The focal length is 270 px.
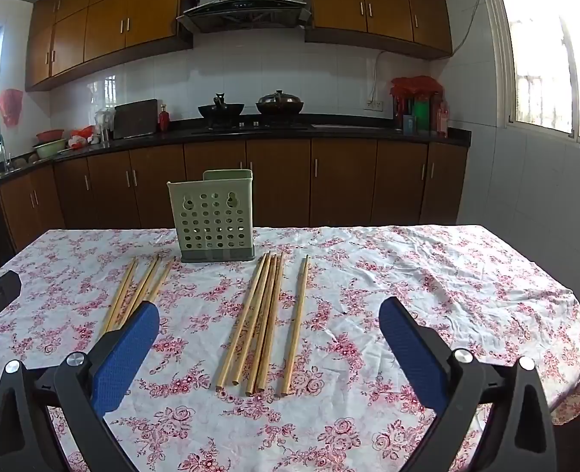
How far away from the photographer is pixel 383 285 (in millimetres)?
383

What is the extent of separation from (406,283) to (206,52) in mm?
2075

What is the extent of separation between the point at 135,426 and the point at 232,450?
91 mm

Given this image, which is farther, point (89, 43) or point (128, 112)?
point (128, 112)

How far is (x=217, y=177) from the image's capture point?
424 millimetres

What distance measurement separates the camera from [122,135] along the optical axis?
171.4cm

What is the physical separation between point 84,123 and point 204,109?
4.420 feet

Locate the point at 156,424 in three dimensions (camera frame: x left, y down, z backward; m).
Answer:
(0.115, 0.172, -0.171)

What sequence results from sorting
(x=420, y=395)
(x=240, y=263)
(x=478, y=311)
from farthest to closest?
(x=240, y=263) → (x=478, y=311) → (x=420, y=395)

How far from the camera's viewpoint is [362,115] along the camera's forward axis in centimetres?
190.1

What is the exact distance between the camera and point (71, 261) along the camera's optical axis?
0.391 metres

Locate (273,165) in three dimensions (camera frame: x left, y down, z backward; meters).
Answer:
(0.090, -0.402, -1.487)

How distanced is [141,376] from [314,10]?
1.915m

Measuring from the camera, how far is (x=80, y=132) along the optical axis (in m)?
1.630

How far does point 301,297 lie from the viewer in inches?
13.61

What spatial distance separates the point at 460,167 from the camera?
5.087ft

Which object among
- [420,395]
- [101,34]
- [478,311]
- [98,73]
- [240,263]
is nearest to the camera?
[420,395]

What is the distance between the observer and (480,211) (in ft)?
4.748

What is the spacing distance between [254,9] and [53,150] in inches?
77.07

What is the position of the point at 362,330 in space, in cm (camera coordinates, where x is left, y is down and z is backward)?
(-8.8, 11.3, -29.5)

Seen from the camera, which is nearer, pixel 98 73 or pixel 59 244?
pixel 59 244

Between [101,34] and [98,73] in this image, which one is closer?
[101,34]

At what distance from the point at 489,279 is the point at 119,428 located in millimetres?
560
